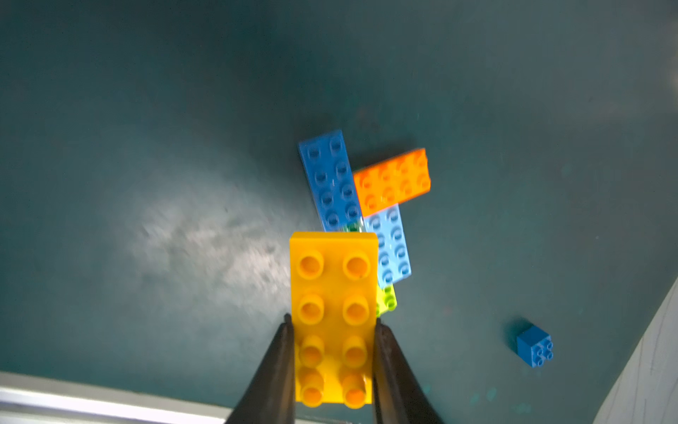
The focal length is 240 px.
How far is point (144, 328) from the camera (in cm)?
17.6
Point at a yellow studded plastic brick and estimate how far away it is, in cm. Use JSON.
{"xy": [333, 259], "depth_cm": 8.5}
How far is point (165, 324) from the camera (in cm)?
17.9
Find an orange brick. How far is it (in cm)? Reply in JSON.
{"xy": [396, 180], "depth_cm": 18.5}
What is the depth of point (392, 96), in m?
0.191
